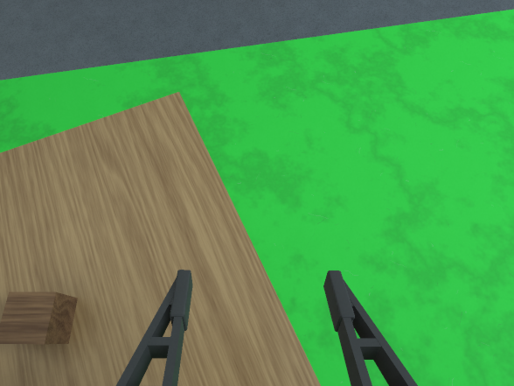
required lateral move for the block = left
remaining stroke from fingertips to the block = 2.4 centimetres
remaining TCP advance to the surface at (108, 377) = 0.7 centimetres
